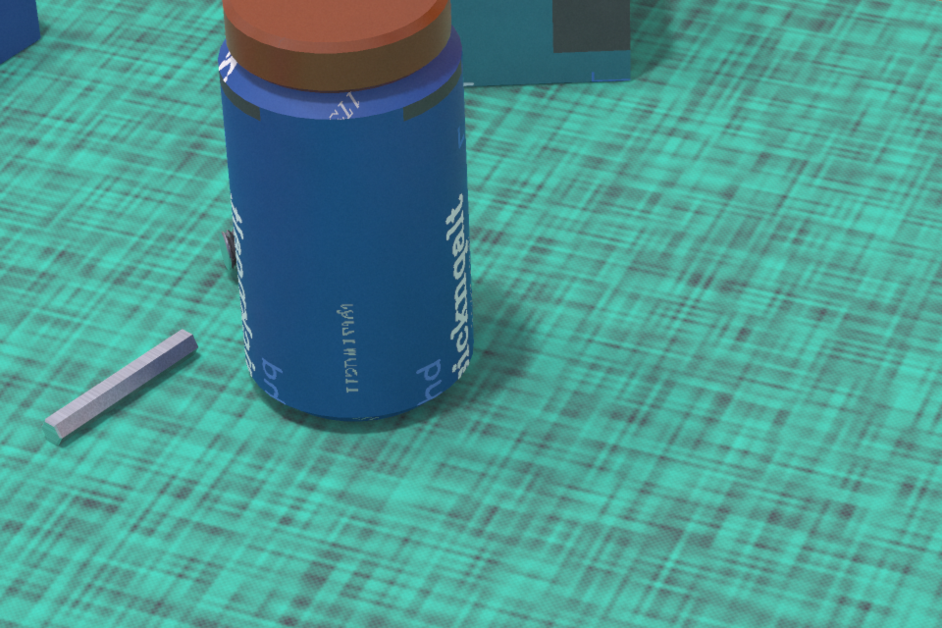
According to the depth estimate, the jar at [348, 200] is 0.816 m from the camera.
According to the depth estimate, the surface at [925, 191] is 0.948 m from the camera.
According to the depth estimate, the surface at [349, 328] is 0.840 m from the camera.
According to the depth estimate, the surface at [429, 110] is 0.812 m from the camera.
